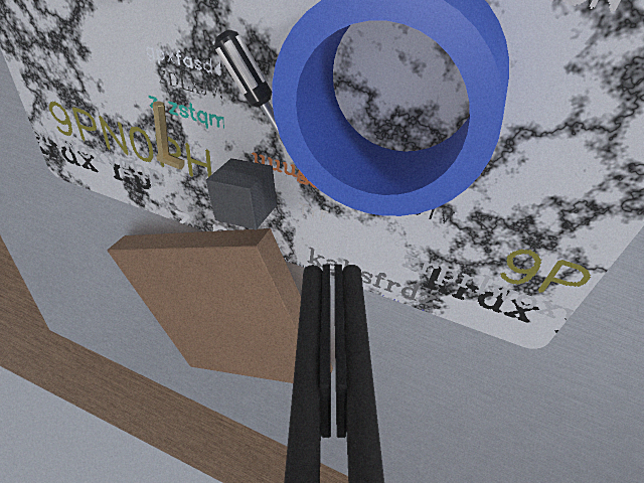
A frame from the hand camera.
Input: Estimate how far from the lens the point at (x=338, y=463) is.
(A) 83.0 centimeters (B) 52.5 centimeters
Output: (B)
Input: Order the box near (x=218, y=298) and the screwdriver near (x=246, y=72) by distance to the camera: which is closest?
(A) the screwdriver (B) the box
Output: (A)
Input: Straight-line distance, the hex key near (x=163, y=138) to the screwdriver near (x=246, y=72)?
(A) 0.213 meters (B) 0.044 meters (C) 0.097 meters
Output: (C)
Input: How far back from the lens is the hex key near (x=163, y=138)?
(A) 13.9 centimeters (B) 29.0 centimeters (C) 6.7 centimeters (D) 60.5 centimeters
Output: (B)
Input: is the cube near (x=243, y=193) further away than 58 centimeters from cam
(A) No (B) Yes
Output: (A)
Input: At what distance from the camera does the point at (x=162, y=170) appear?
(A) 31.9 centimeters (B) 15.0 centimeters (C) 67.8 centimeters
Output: (A)
